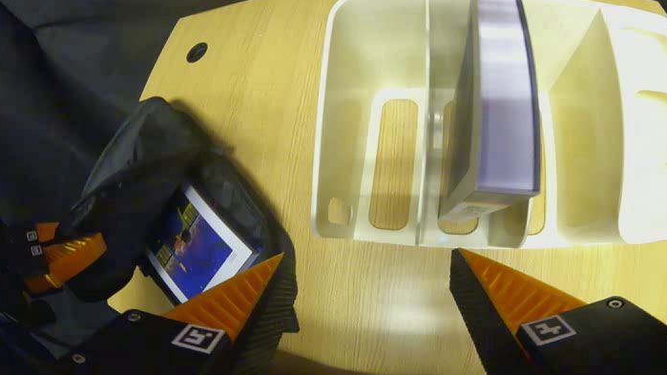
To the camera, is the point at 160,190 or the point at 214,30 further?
the point at 214,30

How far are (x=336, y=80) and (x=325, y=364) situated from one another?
1.247 feet

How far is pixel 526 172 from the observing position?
116 millimetres

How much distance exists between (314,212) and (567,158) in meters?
0.275

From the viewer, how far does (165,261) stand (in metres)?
0.395

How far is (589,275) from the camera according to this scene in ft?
0.813

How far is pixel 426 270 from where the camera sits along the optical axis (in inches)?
12.74

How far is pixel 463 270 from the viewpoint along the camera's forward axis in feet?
0.432

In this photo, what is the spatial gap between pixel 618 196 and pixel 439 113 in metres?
0.241

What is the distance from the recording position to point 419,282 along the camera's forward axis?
324mm

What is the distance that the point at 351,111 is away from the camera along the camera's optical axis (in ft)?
0.994

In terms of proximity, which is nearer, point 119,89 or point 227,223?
point 227,223

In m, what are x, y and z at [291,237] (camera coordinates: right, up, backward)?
(-0.054, -0.074, -0.394)

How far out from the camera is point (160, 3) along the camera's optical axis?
490mm

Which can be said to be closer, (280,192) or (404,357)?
(404,357)

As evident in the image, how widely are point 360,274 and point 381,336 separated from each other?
0.304 ft

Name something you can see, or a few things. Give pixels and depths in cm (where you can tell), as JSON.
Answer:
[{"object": "blue book", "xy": [196, 246], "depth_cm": 37.7}, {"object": "white bookshelf", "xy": [636, 111]}]

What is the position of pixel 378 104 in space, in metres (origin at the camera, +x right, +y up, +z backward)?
(0.057, 0.119, -0.376)
